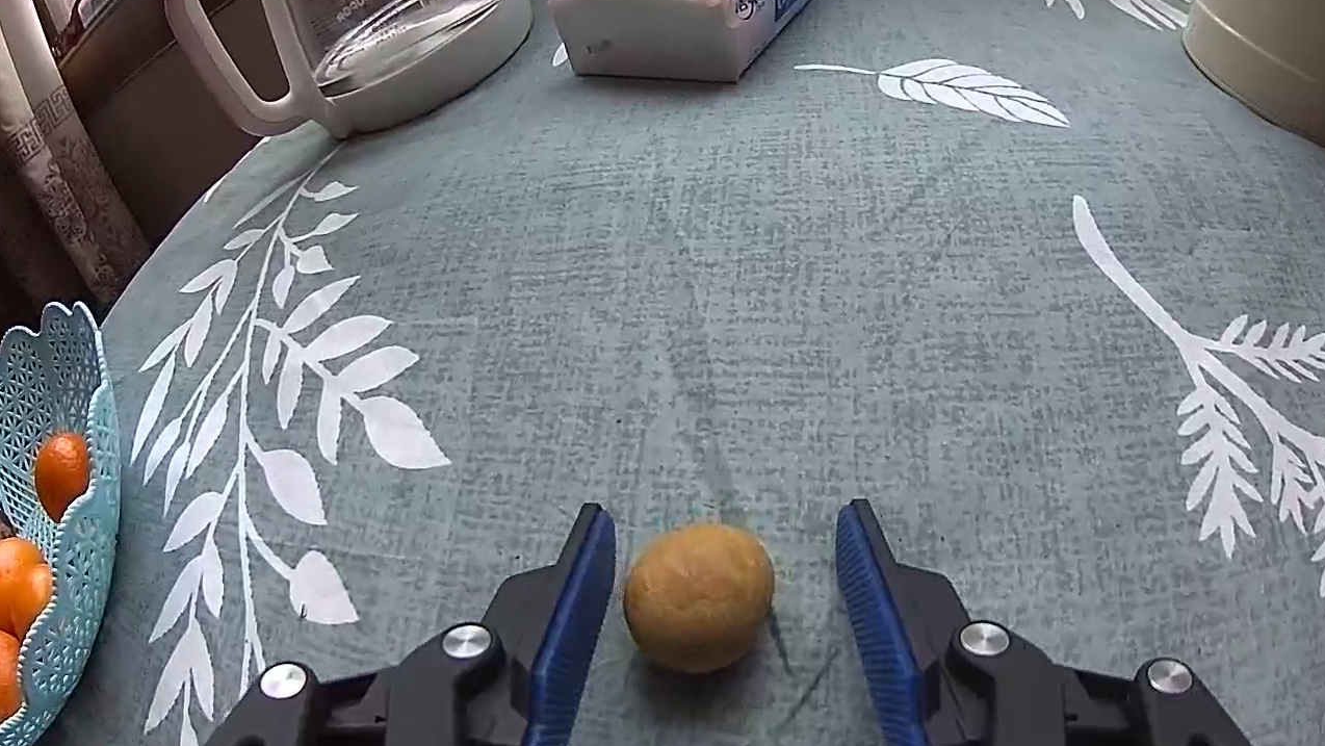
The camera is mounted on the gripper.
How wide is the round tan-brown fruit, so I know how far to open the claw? 27 millimetres
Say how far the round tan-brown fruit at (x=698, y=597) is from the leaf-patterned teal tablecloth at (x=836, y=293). 89 millimetres
